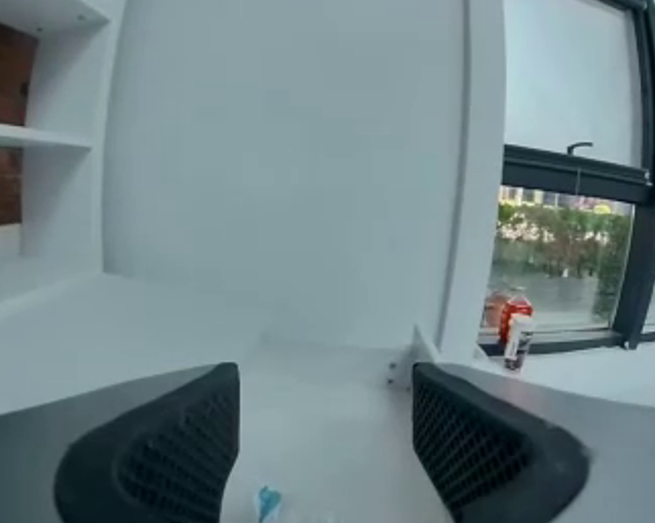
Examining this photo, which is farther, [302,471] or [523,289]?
[523,289]

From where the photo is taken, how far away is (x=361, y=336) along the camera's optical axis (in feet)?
2.329

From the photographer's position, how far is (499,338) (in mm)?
1029

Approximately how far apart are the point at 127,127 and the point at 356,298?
2.141 feet

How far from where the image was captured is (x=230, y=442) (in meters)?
0.088

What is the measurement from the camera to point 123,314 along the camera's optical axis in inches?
15.63

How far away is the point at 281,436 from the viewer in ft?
1.262

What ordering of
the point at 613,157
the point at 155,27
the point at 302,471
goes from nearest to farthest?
the point at 302,471, the point at 155,27, the point at 613,157

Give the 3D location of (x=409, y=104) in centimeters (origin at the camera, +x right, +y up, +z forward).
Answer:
(17.9, 33.3, 59.1)

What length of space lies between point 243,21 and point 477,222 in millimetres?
692

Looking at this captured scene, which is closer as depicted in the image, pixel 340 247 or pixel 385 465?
pixel 385 465

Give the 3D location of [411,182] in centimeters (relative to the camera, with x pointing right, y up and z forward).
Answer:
(18.3, 16.9, 63.1)

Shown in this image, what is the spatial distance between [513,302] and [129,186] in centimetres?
124.0

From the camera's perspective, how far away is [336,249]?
0.659 meters

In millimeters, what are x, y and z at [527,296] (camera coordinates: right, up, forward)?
(761, -150, 1061)

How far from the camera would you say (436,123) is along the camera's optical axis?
0.602m

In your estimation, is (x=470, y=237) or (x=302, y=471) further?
(x=470, y=237)

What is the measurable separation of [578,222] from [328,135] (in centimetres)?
105.7

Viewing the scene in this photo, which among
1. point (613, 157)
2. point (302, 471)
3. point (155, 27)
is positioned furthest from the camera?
point (613, 157)

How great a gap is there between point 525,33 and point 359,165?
35.37 inches

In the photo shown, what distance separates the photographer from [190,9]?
519mm

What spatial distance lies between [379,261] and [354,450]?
0.392m

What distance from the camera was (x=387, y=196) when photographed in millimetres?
636
